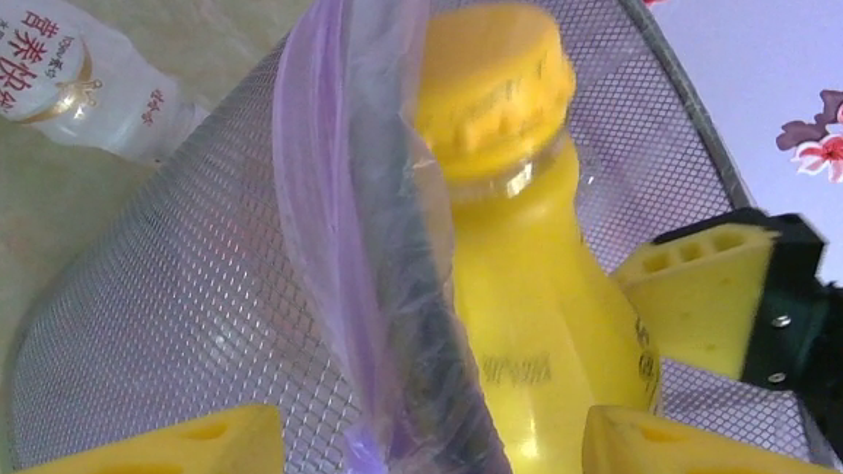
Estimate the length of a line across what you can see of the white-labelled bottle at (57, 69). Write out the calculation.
Real size ≈ 6.1 cm
Edge pixels: (26, 123), (89, 16)
Apparent size = √((89 - 26)² + (123 - 16)²) = 124 px
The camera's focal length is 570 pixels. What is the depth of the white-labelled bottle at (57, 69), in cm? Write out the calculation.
Distance from the camera = focal length · real size / apparent size = 570 · 6.1 / 124 = 28.0 cm
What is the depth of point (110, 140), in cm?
30.1
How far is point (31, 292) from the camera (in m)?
0.284
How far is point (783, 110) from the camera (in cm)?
56.8
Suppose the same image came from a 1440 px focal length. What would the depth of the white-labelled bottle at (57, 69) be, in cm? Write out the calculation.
Distance from the camera = focal length · real size / apparent size = 1440 · 6.1 / 124 = 70.8 cm
